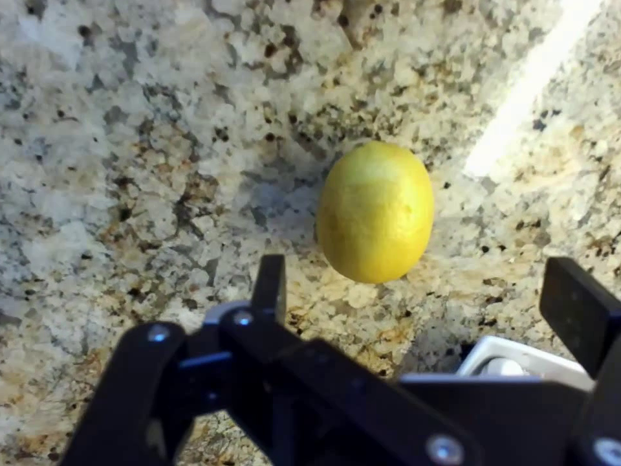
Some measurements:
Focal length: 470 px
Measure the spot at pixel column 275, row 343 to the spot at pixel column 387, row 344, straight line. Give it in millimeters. Approximately 211 millimeters
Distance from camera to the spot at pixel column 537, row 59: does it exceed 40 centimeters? No
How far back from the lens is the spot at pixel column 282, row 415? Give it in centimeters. Approximately 9.7 centimeters
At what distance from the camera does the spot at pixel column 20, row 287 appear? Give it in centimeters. Approximately 25.8 centimeters
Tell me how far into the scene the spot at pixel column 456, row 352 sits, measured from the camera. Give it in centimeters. Approximately 31.1 centimeters
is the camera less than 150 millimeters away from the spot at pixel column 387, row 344 No
